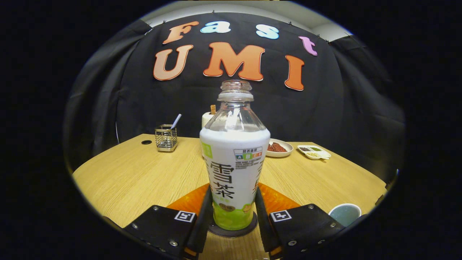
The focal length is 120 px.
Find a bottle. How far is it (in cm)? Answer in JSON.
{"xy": [234, 169], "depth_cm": 8.3}
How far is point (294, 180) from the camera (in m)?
0.283
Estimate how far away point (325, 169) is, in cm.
32.9
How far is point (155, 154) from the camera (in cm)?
36.0
